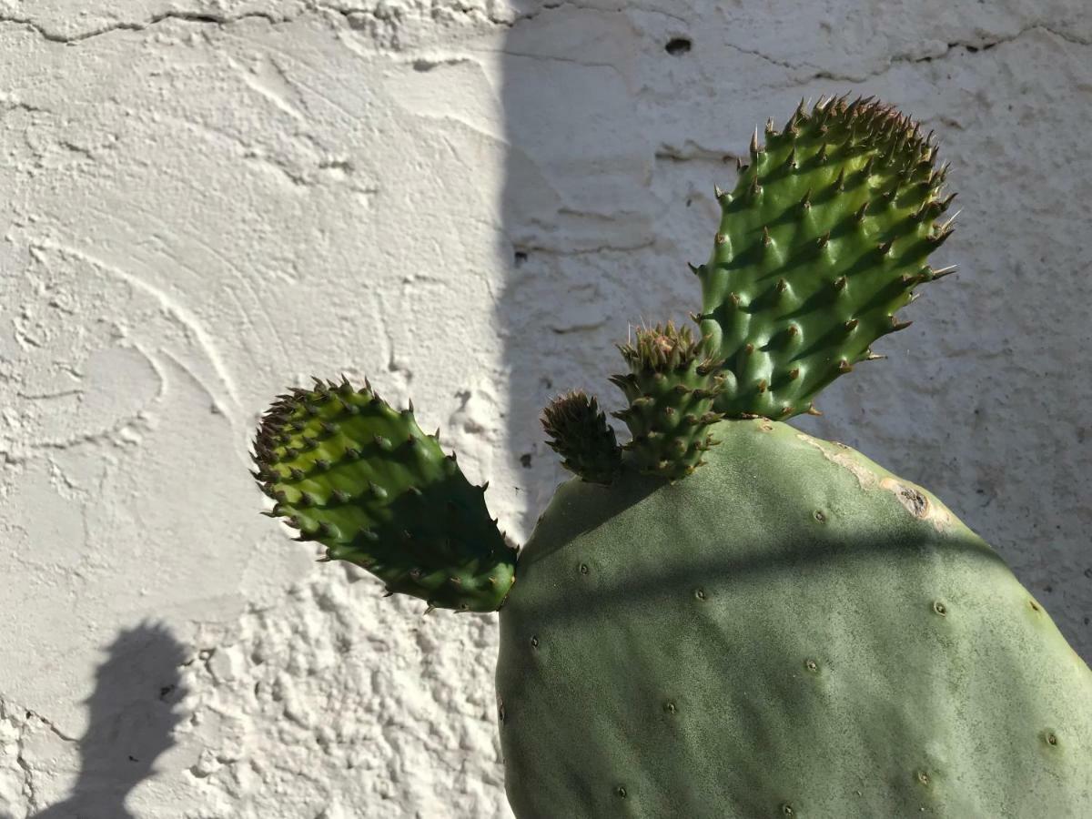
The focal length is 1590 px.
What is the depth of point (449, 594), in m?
0.503
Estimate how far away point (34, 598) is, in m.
0.644
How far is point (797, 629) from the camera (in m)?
0.475
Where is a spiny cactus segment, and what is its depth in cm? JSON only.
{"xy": [818, 252], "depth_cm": 50.1}
